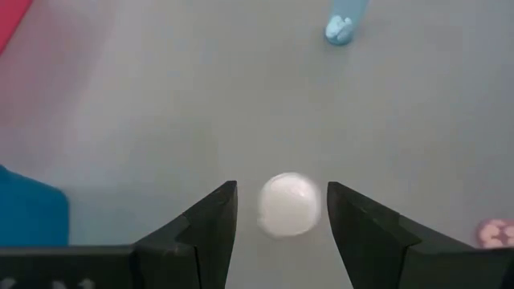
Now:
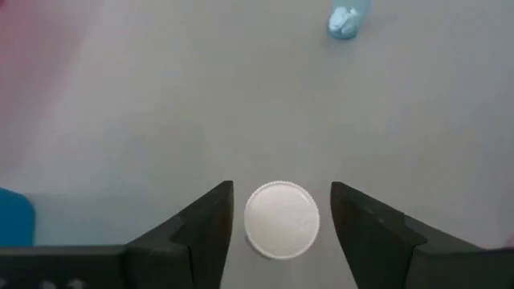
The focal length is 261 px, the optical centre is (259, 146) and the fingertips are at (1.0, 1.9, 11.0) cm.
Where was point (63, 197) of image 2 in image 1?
[92, 191]
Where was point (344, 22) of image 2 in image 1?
[340, 30]
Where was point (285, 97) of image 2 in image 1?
[286, 100]
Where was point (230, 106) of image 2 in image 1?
[236, 108]
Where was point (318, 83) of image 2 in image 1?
[316, 87]
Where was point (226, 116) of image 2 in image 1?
[233, 118]
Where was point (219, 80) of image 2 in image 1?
[226, 84]
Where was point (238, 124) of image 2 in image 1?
[243, 126]
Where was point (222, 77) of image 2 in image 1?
[228, 81]
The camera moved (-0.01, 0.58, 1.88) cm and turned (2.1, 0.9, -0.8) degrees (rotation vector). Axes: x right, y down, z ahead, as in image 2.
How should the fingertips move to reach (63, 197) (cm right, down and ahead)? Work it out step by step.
In image 1: (92, 191)
Lens distortion: small
Without the rotation = (92, 191) rotated by (-2.1, -0.9, 0.8) degrees = (84, 199)
Disparity in x = 84 - 63 = 21 px
Pixels from centre = 84 - 259 = -175 px
Depth = (focal length × move right - pixels from centre × move ahead) / disparity = (261 × (-0.01) - (-175) × 1.88) / 21 = (-2.61 - (-329)) / 21 = 326.39 / 21 = 15.5 cm
Right of the camera ≈ -11.8 cm
Down from the camera ≈ 3.1 cm
From the fingertips = (right, down, depth) - fingertips = (-11.8, 3.1, 15.5) - (1.0, 1.9, 11.0) = (-12.8, 1.2, 4.5) cm
Between the fingers? no
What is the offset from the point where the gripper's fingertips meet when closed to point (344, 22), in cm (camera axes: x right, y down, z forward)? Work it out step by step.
In image 1: (340, 30)
Lens distortion: small
Without the rotation = (340, 30) rotated by (-2.1, -0.9, 0.8) degrees = (336, 43)
Disparity in y = 43 - 22 = 21 px
Pixels from centre = 43 - 146 = -103 px
Depth = (focal length × move down - pixels from centre × move ahead) / disparity = (261 × 0.58 - (-103) × 1.88) / 21 = (151.38 - (-193.64)) / 21 = 345.02 / 21 = 16.4 cm
Right of the camera = (x - centre x) × depth / focal length = (344 - 259) × 16.4 / 261 = 5.3 cm
Down from the camera = (y - centre y) × depth / focal length = (22 - 146) × 16.4 / 261 = -7.8 cm
From the fingertips = (right, down, depth) - fingertips = (5.3, -7.8, 16.4) - (1.0, 1.9, 11.0) = (4.3, -9.7, 5.4) cm
Between the fingers? no
